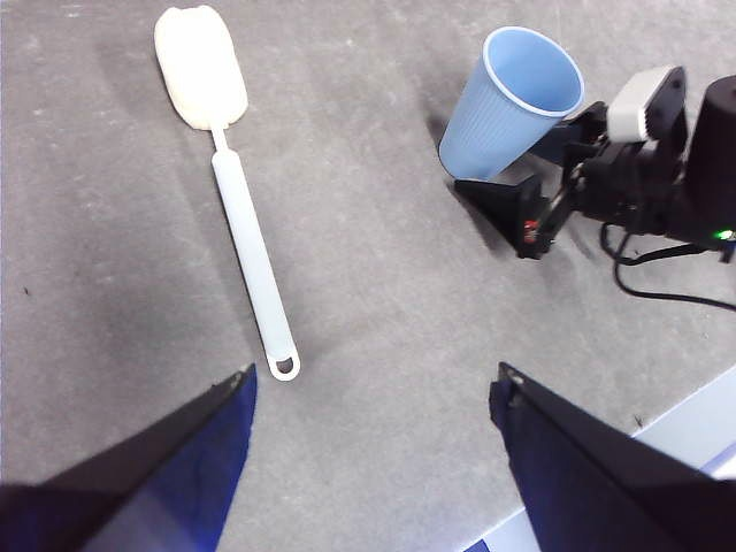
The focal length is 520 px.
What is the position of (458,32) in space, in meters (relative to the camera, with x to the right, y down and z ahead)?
(0.087, -0.260, 0.558)

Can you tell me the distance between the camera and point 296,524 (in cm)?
30.5

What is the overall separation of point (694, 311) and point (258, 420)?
0.40m

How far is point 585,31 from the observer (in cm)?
63.3

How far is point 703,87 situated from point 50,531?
2.602ft

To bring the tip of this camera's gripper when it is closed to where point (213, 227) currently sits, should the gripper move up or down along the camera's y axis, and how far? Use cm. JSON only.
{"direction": "up", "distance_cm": 6.2}

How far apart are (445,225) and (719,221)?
0.634 ft

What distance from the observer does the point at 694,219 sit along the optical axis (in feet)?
1.04

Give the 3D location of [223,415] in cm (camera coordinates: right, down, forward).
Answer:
(-3.1, 2.8, 10.7)

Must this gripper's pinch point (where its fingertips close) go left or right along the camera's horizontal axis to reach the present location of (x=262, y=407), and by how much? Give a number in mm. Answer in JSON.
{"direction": "left", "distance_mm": 71}

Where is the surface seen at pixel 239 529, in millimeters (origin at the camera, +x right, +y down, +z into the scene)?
(-77, 142, 295)

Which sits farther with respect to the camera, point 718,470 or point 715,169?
point 718,470

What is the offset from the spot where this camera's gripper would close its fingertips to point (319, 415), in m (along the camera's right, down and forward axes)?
(-0.037, 0.062, 0.203)

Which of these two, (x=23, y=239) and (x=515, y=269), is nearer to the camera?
(x=23, y=239)

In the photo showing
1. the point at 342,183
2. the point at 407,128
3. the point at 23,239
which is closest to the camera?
the point at 23,239

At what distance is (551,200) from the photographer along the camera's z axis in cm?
37.8

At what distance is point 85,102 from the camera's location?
383 millimetres

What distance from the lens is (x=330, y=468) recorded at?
1.061ft

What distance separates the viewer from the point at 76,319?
31.6 cm

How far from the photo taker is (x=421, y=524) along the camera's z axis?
326 mm

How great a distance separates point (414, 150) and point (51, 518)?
0.43 meters

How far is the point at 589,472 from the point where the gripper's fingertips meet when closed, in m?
0.06

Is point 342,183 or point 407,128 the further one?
point 407,128

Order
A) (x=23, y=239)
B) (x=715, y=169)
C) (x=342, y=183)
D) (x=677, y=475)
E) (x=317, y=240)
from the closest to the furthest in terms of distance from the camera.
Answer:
(x=677, y=475)
(x=715, y=169)
(x=23, y=239)
(x=317, y=240)
(x=342, y=183)

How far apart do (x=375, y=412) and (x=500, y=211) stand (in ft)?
0.62

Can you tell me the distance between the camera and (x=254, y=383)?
135 mm

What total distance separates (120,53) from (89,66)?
27mm
